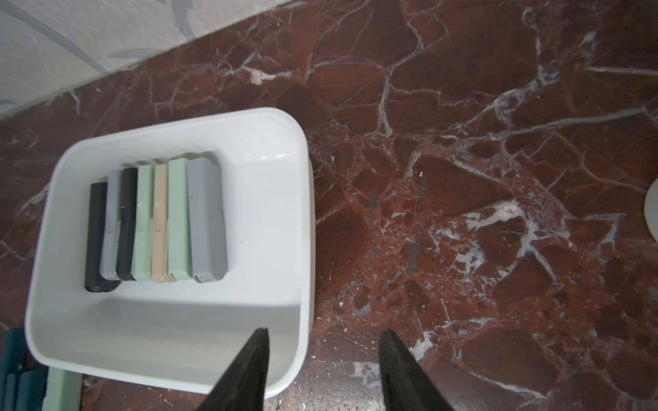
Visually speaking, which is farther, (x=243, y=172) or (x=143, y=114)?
(x=143, y=114)

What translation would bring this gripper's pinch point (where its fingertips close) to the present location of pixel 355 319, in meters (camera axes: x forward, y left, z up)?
(0.154, -0.036, -0.063)

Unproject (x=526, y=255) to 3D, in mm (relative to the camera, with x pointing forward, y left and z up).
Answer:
(220, -196, -43)

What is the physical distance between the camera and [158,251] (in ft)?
0.937

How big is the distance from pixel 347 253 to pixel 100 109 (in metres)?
0.497

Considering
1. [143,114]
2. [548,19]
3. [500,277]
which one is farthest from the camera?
[143,114]

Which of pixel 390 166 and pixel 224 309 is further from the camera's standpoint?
pixel 224 309

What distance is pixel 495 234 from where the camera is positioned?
0.752 ft

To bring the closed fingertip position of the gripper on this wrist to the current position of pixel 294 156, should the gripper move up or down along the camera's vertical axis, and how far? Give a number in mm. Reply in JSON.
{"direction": "up", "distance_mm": 109}

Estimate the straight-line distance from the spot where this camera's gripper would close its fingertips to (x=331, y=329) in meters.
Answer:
0.176

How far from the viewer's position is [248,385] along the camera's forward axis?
70 mm

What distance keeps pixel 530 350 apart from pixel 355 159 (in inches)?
9.40

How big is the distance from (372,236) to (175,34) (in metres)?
0.459

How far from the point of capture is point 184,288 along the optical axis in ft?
1.001

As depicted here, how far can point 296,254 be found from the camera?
0.892ft

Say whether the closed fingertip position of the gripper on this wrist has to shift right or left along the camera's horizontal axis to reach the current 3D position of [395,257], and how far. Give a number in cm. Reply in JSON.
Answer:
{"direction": "right", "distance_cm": 8.0}

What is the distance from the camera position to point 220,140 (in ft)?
0.907

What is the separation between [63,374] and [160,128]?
0.340 m

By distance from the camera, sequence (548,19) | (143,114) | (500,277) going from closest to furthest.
(500,277), (548,19), (143,114)

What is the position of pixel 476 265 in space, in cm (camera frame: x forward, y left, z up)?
(22.9, -15.4, -5.5)

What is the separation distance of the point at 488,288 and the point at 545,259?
0.056 metres

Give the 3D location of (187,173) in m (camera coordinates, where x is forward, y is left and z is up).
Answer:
(0.288, 0.166, 0.038)

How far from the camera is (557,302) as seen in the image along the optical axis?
0.685ft

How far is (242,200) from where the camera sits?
30.1cm

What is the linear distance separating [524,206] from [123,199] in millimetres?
471

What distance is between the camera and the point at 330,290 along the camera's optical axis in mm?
260
